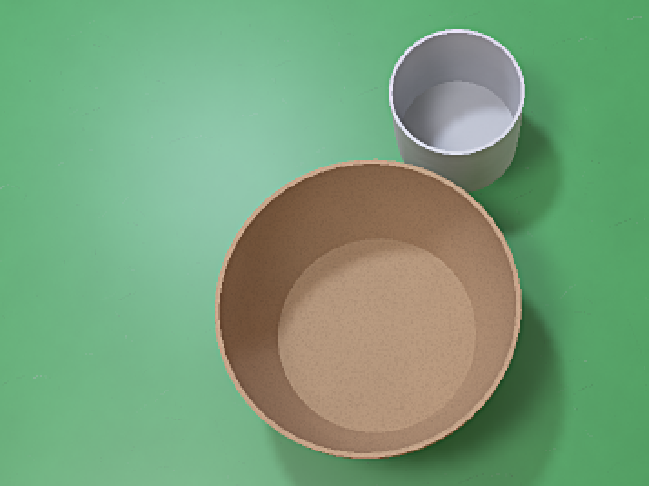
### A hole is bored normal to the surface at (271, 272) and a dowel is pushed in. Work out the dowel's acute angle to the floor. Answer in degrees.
22°

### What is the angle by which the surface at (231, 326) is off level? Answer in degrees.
80°

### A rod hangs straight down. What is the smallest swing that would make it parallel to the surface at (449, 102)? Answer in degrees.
90°

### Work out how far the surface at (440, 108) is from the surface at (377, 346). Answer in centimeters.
23.0 centimetres

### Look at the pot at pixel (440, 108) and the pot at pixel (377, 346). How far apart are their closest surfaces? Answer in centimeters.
2.1 centimetres

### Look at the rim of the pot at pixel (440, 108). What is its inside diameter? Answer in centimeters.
10.8 centimetres

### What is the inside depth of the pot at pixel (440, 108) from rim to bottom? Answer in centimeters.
9.3 centimetres

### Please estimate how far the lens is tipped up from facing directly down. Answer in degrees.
19°

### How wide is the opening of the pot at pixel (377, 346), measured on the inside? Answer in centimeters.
23.6 centimetres

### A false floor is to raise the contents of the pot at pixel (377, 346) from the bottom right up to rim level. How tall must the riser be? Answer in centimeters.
10.3 centimetres

